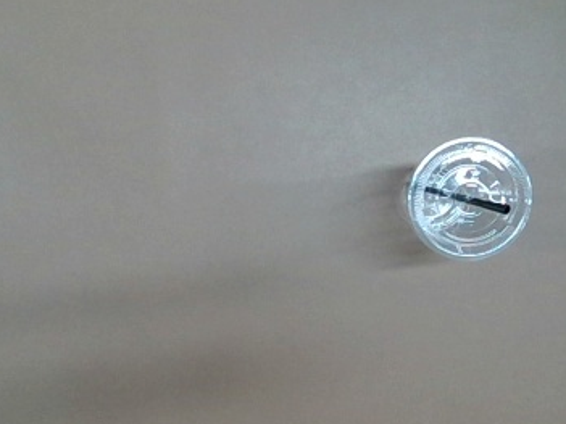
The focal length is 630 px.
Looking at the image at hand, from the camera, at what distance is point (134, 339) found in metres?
0.65

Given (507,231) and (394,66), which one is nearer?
(507,231)

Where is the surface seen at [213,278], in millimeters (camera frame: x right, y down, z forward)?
(-72, 69, 644)

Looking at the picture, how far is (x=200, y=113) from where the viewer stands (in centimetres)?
63.6

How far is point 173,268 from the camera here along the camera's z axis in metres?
0.64

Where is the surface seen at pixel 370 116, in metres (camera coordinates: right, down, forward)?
(0.087, -0.094, 0.633)

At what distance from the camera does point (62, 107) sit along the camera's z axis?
0.64m

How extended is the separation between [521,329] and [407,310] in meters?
0.12

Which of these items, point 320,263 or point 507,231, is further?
point 320,263

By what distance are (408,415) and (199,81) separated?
0.41 metres

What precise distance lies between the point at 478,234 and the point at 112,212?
36.1 cm

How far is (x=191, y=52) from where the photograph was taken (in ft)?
2.08

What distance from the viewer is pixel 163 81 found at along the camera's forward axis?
636 mm

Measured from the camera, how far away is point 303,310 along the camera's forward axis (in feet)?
2.11

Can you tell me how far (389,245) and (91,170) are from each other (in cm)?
31.5

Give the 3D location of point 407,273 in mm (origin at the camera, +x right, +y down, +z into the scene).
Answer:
(127, 63, 639)

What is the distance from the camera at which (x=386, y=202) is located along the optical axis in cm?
63.6

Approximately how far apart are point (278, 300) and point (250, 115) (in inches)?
7.51

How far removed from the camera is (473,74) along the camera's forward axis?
2.061ft

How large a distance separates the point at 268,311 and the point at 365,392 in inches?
5.23
